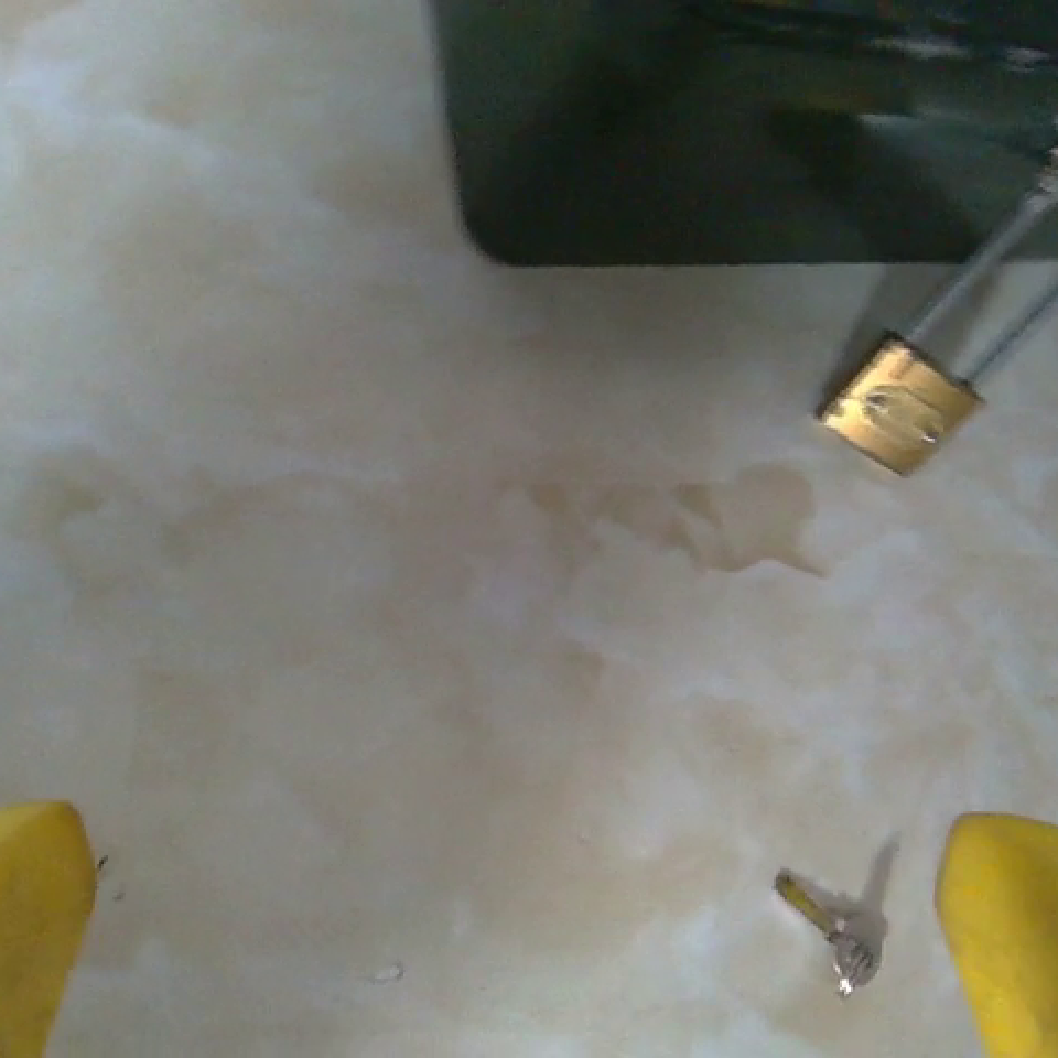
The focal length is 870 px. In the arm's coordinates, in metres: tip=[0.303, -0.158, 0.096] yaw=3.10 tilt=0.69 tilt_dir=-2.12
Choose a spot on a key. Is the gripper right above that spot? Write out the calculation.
Key: pixel (832, 926)
Spot straight below the gripper: (353, 763)
Offset right in the image ≈ 0.115 m
Offset up in the image ≈ -0.042 m
Image right, in the arm's axes = (cos(yaw), sin(yaw)) = (cos(3.10), sin(3.10)) = (-0.999, 0.042)
Image up, in the arm's axes = (-sin(yaw), cos(yaw)) = (-0.042, -0.999)
Move = offset right × image right + offset up × image up = 0.115 × (-0.999, 0.042) + (-0.042) × (-0.042, -0.999) = (-0.113, 0.047) m
New position = tip + move = (0.303, -0.158) + (-0.113, 0.047) = (0.190, -0.111) m
Length of the move = √((-0.113)² + 0.047²) = 0.122 m
Lined up (within 0.02 m)? 0.122 ≥ 0.02, so no
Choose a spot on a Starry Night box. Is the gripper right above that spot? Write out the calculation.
Starry Night box: pixel (697, 131)
Spot straight below the gripper: (353, 763)
Offset right in the image ≈ 0.041 m
Offset up in the image ≈ 0.107 m
Image right, in the arm's axes = (cos(yaw), sin(yaw)) = (cos(3.10), sin(3.10)) = (-0.999, 0.042)
Image up, in the arm's axes = (-sin(yaw), cos(yaw)) = (-0.042, -0.999)
Move = offset right × image right + offset up × image up = 0.041 × (-0.999, 0.042) + 0.107 × (-0.042, -0.999) = (-0.045, -0.105) m
New position = tip + move = (0.303, -0.158) + (-0.045, -0.105) = (0.258, -0.263) m
Length of the move = √((-0.045)² + (-0.105)²) = 0.114 m
Lined up (within 0.02 m)? 0.114 ≥ 0.02, so no
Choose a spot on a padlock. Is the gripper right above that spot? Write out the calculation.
Padlock: pixel (902, 404)
Spot straight below the gripper: (353, 763)
Offset right in the image ≈ 0.122 m
Offset up in the image ≈ 0.080 m
Image right, in the arm's axes = (cos(yaw), sin(yaw)) = (cos(3.10), sin(3.10)) = (-0.999, 0.042)
Image up, in the arm's axes = (-sin(yaw), cos(yaw)) = (-0.042, -0.999)
Move = offset right × image right + offset up × image up = 0.122 × (-0.999, 0.042) + 0.080 × (-0.042, -0.999) = (-0.125, -0.075) m
New position = tip + move = (0.303, -0.158) + (-0.125, -0.075) = (0.178, -0.233) m
Length of the move = √((-0.125)² + (-0.075)²) = 0.146 m
Lined up (within 0.02 m)? 0.146 ≥ 0.02, so no
